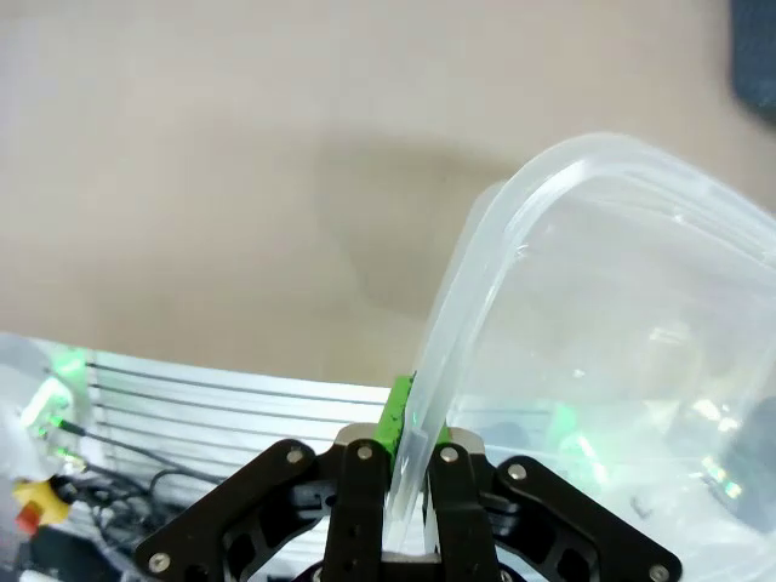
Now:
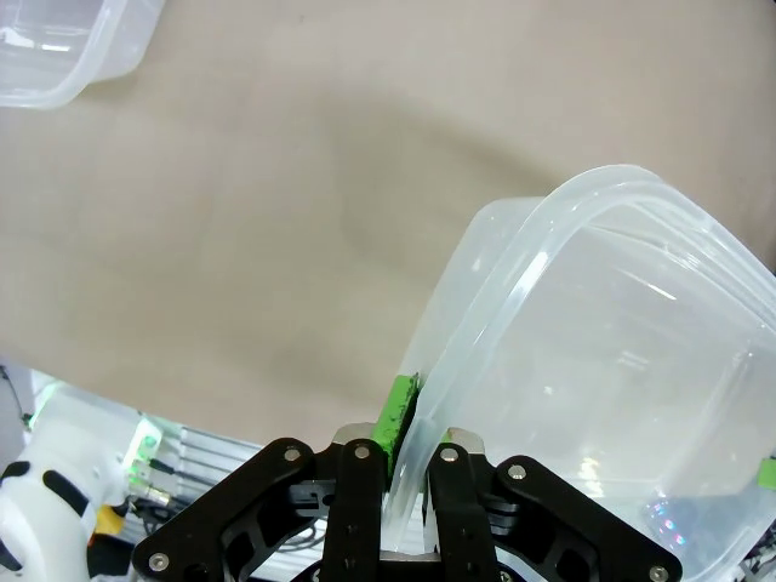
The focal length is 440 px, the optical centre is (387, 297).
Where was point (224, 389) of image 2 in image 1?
[47, 282]
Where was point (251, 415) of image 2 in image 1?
[75, 309]
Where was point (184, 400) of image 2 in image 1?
[21, 305]
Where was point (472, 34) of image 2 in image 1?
out of view
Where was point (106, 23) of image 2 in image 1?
out of view
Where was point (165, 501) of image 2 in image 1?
[84, 470]
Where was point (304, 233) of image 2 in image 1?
[80, 83]
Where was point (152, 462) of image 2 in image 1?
[62, 424]
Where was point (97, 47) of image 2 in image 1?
out of view
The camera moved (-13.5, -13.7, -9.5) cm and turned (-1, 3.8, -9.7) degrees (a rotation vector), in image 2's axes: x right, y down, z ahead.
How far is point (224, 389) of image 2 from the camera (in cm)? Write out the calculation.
Same point in image 1: (47, 282)
Lens distortion: too large to triangulate
Depth: about 34.0 cm
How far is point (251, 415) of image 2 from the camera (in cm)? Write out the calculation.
Same point in image 1: (75, 309)
Lens distortion: too large to triangulate
Depth: about 35.2 cm
